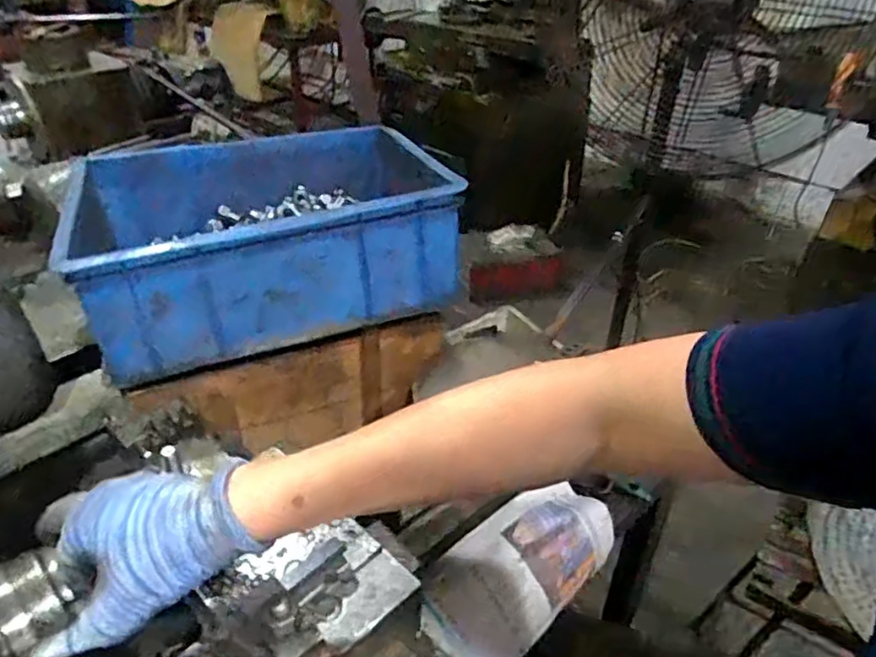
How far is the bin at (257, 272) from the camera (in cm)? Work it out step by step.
Edge pixels: (66, 282), (467, 184)
True size ≈ 48.3 cm
Size in the image = √((467 − 66)² + (282 − 184)²) = 413 px
Focal length ≈ 640 px
Distance = focal length × true size ÷ size in the image = 640 × 48.3 ÷ 413 = 74.8 cm
